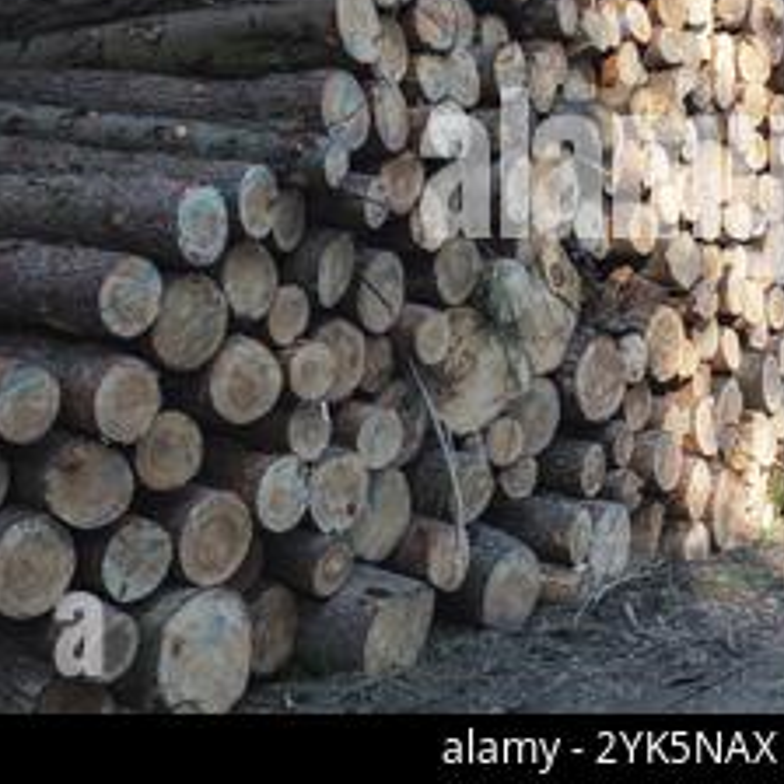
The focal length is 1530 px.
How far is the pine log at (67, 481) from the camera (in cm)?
434.4
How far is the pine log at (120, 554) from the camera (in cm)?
443.4
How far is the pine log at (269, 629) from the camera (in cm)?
494.5
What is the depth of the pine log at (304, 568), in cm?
500.4
